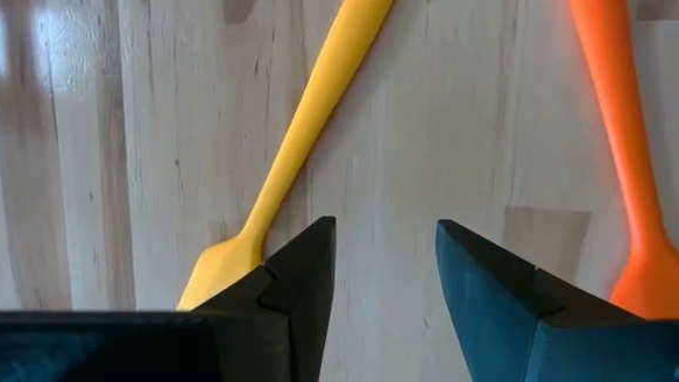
Someone wants to drag the orange spatula located at (x=666, y=289) to the yellow utensil located at (x=232, y=257). Do they drag it right or left in the picture?
A: right
B: left

B

Would the gripper's fingertips stop short of the yellow utensil located at (x=232, y=257) on a forward move of 2 cm?
A: No
B: Yes

B

